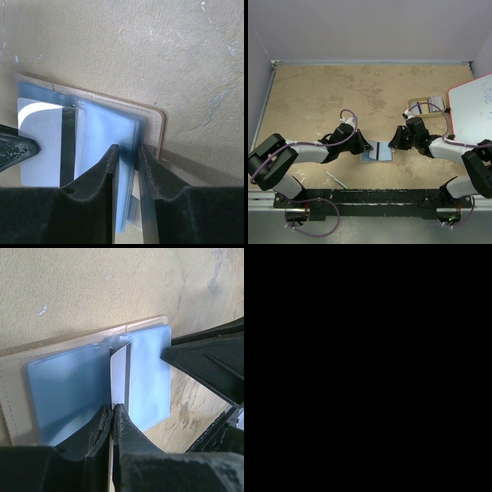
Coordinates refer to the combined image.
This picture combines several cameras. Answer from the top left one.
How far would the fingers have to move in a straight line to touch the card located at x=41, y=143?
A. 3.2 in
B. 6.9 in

A

